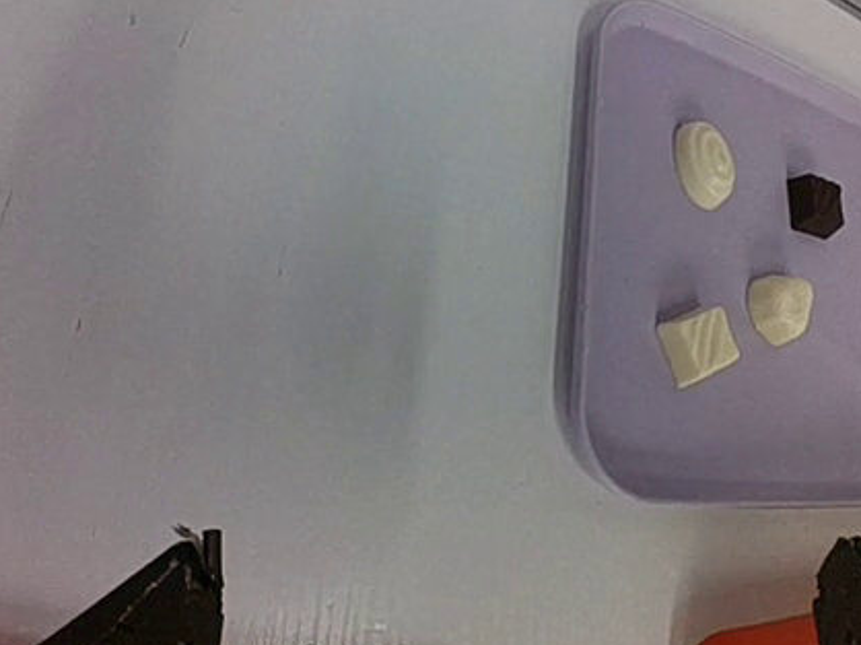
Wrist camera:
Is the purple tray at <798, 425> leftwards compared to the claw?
no
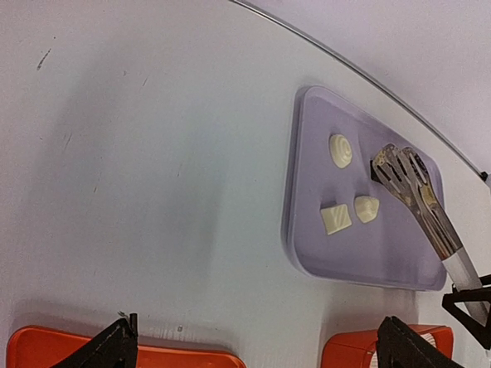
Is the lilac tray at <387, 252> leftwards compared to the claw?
no
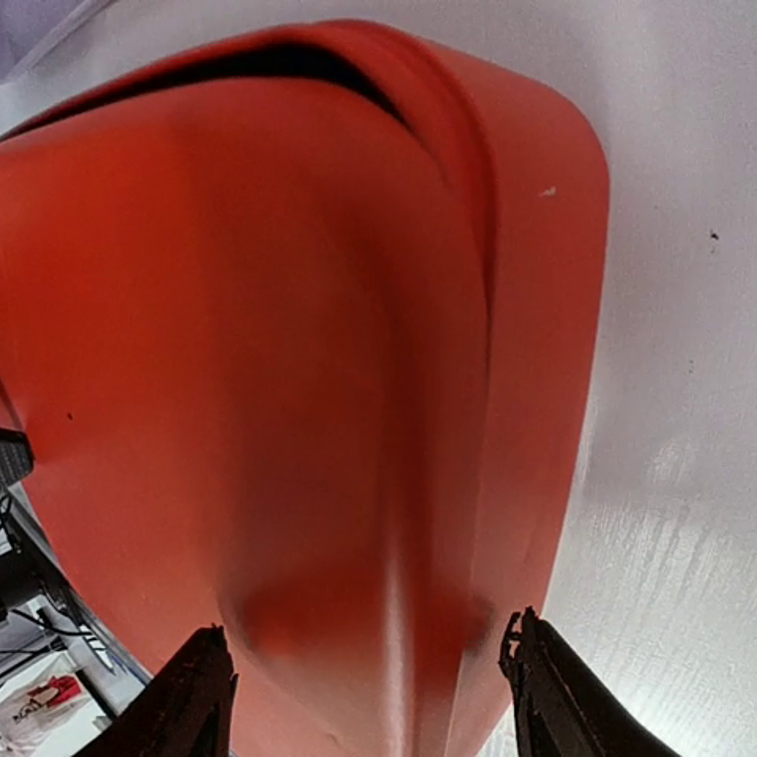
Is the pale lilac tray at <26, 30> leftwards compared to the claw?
yes
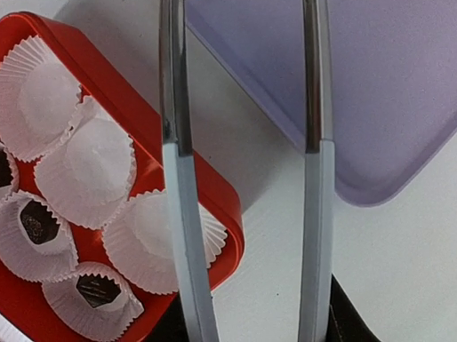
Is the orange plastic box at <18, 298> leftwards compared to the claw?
yes
